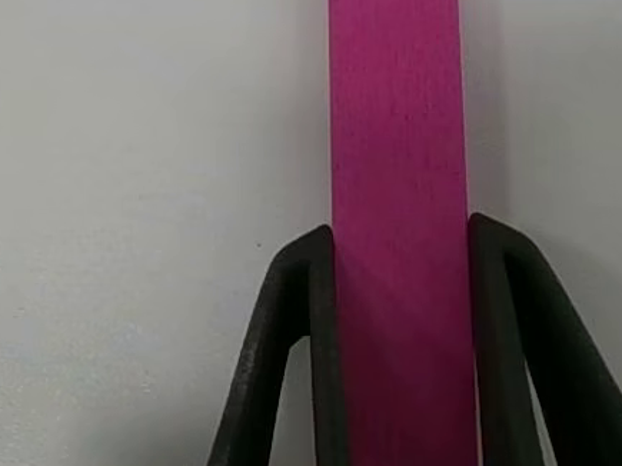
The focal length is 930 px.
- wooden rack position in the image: wooden rack not found
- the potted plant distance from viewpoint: not visible
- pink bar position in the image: (398,127)
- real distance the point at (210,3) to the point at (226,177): 2.6 cm
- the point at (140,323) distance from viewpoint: 12.6 cm
